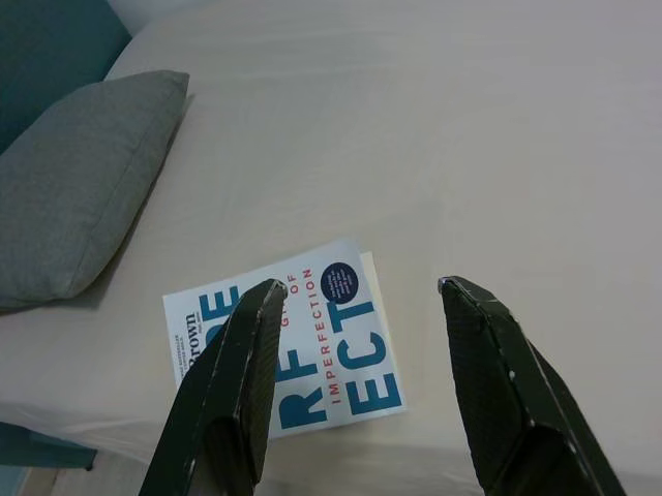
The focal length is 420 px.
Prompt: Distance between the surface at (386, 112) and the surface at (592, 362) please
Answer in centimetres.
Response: 35.9 cm.

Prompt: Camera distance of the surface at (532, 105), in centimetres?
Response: 47.5 cm.

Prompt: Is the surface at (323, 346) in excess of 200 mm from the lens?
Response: Yes.

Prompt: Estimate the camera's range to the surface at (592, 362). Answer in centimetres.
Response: 31.4 cm.

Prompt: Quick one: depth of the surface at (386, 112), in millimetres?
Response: 526 mm.

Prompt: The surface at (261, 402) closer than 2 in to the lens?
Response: No.

